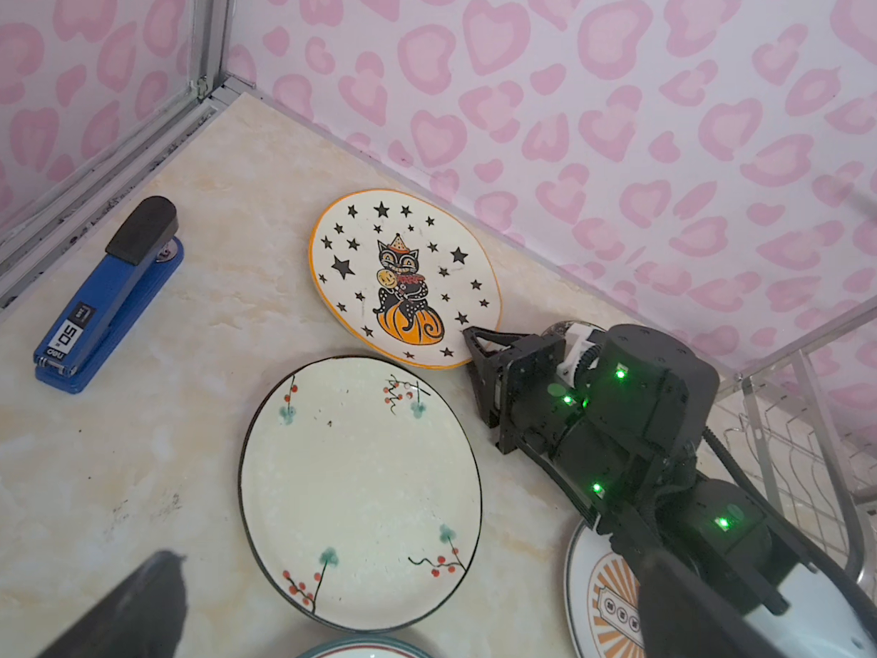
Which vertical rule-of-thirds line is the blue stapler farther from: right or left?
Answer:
Right
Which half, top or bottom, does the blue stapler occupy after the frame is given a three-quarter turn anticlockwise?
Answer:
Top
